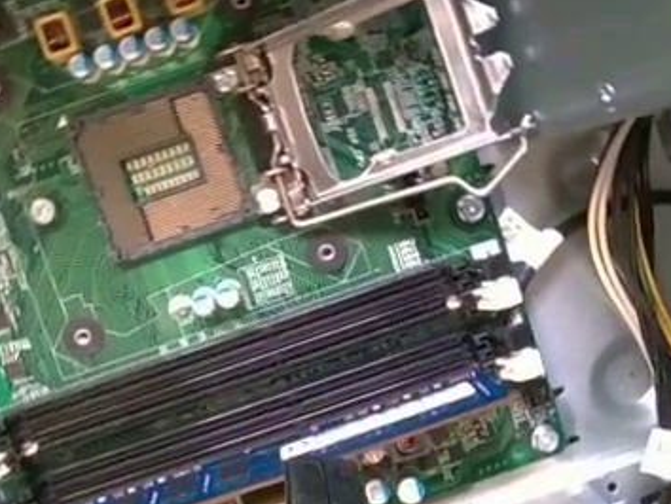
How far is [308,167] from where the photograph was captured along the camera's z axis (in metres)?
0.208

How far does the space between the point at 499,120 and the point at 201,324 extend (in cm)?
9.9

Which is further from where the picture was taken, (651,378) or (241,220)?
(651,378)

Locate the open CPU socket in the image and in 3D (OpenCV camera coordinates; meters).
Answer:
(158, 177), at (-0.051, -0.021, 0.212)

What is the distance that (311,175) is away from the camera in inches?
8.17

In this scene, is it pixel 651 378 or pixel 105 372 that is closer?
pixel 105 372

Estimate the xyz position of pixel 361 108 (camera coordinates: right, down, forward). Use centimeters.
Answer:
(0.7, -4.1, 21.6)

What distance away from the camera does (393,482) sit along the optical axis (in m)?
0.219

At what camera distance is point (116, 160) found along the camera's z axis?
0.208 metres

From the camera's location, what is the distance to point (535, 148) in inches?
9.13

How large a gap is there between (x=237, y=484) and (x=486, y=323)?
0.082m

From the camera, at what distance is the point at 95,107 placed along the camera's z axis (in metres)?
0.209

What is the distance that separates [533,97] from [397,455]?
0.104 metres

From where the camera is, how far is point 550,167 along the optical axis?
23.2cm

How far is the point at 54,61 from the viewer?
203 mm

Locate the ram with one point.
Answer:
[283, 451]

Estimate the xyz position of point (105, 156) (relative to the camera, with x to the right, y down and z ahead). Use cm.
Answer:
(-6.5, -2.7, 20.8)

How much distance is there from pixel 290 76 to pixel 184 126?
0.108 feet
